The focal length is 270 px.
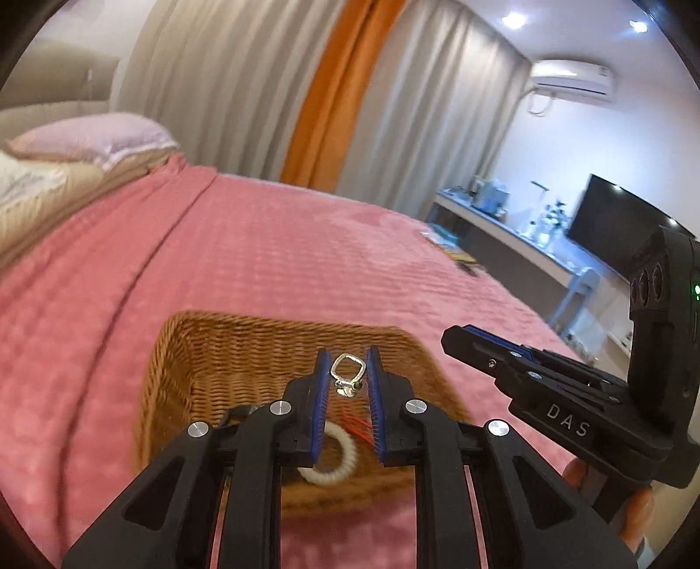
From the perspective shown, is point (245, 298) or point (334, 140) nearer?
point (245, 298)

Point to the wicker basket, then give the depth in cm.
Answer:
(192, 372), 23.3 cm

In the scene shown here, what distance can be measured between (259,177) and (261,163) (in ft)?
0.33

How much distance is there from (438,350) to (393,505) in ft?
0.91

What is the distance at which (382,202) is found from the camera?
2076 mm

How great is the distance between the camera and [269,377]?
27.0 cm

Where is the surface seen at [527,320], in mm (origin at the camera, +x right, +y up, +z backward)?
(557, -95, -708)

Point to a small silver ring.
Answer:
[347, 372]

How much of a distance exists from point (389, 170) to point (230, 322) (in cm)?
200.0

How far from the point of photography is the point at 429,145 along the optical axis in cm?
192.4

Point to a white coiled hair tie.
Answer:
(339, 464)

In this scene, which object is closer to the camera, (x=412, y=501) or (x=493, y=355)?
(x=493, y=355)

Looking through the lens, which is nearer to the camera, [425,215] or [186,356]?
[186,356]

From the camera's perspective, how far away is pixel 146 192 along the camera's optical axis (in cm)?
57.2

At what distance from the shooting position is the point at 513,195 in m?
1.95

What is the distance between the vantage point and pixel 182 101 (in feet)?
3.91

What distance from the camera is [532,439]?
0.937 feet

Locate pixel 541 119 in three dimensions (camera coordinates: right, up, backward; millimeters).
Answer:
(1731, 1540, -1586)

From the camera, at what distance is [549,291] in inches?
52.35

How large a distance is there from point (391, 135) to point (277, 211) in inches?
57.99
